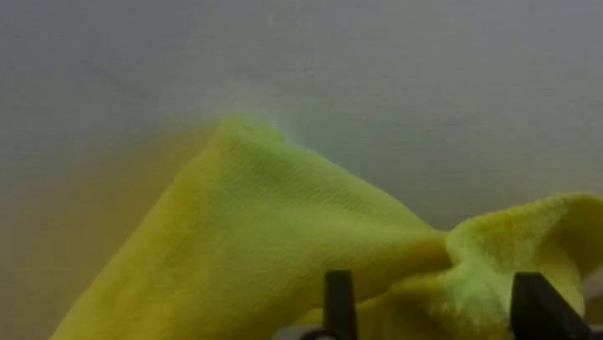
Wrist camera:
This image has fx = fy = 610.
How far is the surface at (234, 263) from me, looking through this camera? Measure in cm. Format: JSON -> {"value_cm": 19.0}
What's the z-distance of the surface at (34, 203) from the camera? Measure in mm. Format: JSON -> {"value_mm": 233}
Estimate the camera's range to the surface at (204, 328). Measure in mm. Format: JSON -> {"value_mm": 186}
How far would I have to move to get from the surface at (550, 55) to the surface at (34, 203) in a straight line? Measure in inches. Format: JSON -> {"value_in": 7.8}
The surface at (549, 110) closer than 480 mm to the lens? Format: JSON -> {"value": true}
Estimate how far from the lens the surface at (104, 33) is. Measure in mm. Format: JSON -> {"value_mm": 210}
